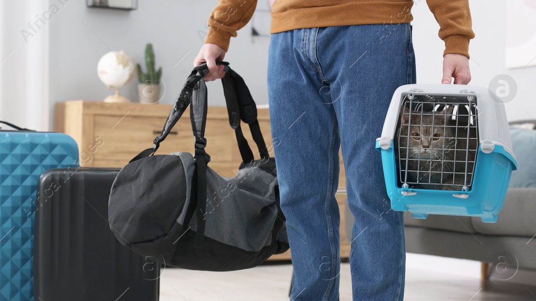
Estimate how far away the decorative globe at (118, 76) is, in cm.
377.0
